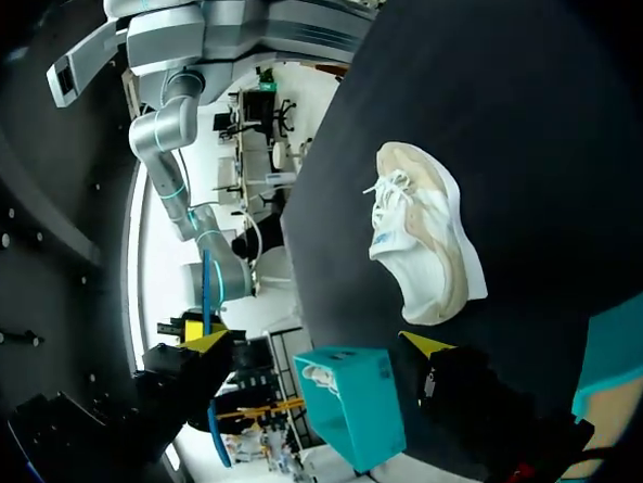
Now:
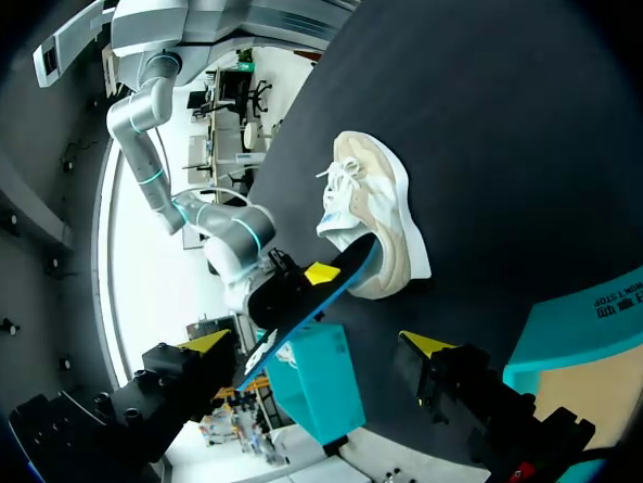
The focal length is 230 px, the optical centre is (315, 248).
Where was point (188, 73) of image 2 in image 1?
[211, 91]
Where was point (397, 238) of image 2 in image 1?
[454, 257]
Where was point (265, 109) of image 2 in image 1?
[291, 128]
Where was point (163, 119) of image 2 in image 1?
[189, 140]
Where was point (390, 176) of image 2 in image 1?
[442, 189]
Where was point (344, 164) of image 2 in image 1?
[393, 178]
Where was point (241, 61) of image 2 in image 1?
[262, 81]
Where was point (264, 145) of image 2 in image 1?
[293, 165]
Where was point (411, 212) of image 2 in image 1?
[464, 227]
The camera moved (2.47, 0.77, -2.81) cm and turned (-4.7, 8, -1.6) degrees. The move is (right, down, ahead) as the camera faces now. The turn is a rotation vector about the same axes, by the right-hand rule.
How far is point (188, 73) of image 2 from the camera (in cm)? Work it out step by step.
Match in image 1: (211, 91)
Lens distortion: too large to triangulate
Estimated depth ≈ 52.4 cm
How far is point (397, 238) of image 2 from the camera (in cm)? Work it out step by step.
Match in image 1: (454, 257)
Lens distortion: too large to triangulate
Estimated depth ≈ 28.5 cm
